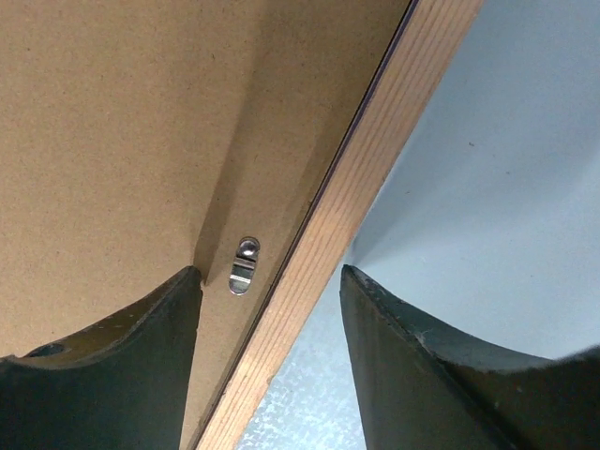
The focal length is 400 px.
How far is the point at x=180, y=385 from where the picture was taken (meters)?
Around 0.112 meters.
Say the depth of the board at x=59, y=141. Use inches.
Around 5.3 inches.
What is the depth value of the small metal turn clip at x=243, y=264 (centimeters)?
Around 14.1 centimeters.
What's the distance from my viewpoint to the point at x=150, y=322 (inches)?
Around 3.5 inches.
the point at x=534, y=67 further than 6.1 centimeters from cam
Yes.
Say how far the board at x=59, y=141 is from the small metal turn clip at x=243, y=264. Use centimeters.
Around 7.7 centimeters.
